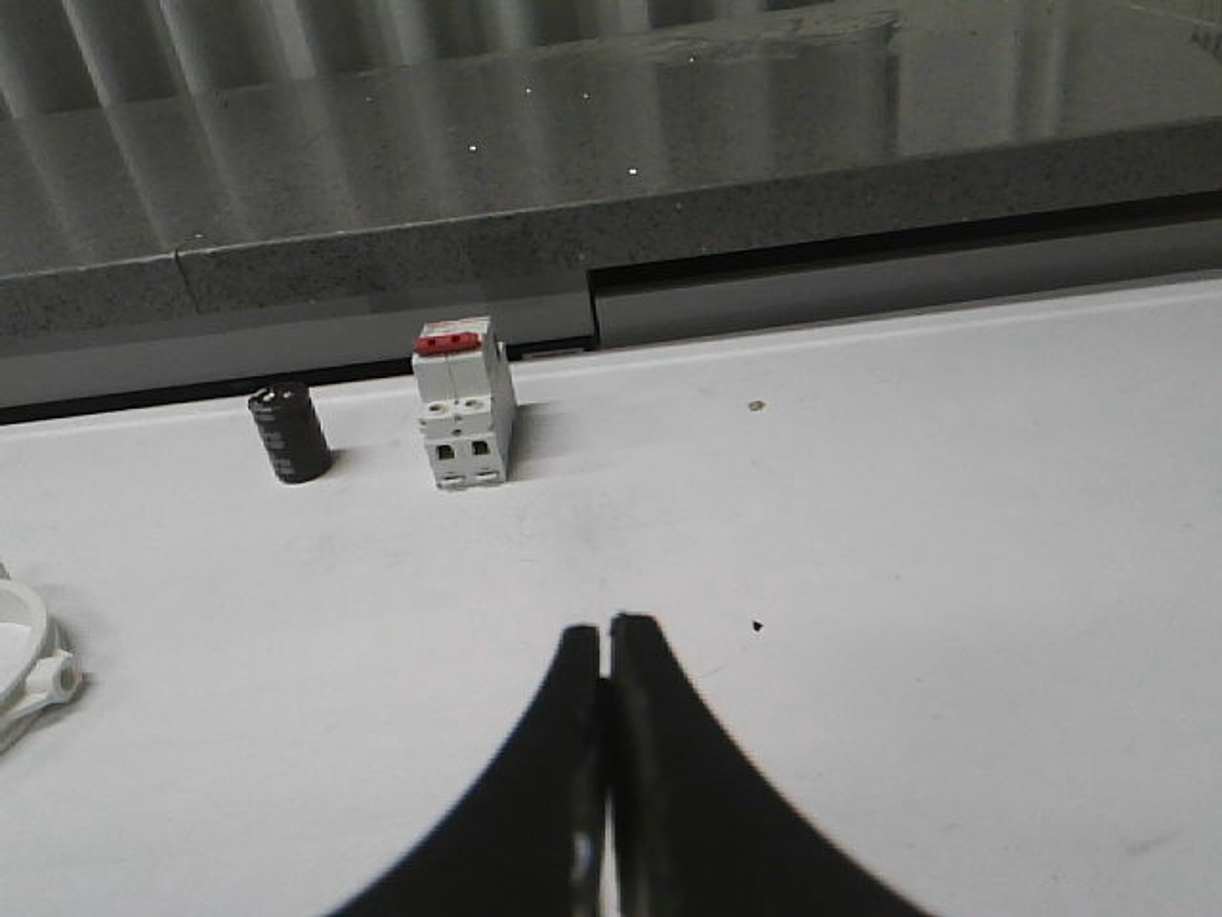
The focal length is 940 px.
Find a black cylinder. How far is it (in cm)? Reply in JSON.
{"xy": [281, 409], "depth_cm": 47.0}
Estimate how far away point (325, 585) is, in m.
0.413
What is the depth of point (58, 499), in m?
0.509
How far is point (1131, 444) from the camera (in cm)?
41.9
